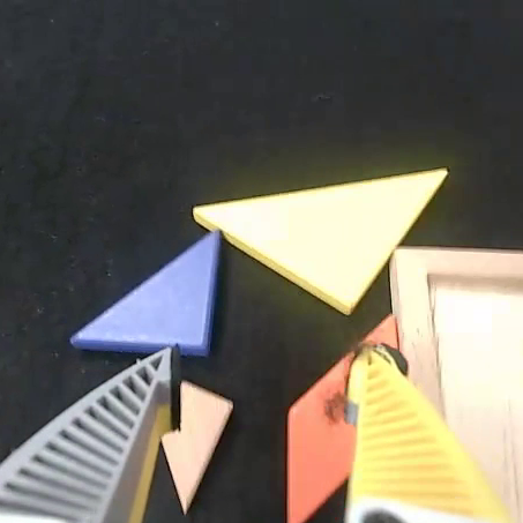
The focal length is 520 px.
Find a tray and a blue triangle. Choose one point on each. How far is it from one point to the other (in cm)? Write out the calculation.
Tray: at (411, 300), depth ≈ 17.3 cm
Blue triangle: at (158, 315), depth ≈ 17.4 cm
Offset across the image ≈ 8.3 cm
Depth offset = 17.4 − 17.3 = 0.1 cm
Straight-line distance = √(offset across the image² + depth offset²) = √(8.3² + 0.1²) = 8.3 cm
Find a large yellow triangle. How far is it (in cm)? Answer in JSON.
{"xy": [330, 231], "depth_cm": 18.6}
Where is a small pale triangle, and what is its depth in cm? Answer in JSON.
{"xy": [193, 439], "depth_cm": 15.9}
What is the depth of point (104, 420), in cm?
10.2
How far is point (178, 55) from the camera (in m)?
0.234
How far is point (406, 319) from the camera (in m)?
0.170
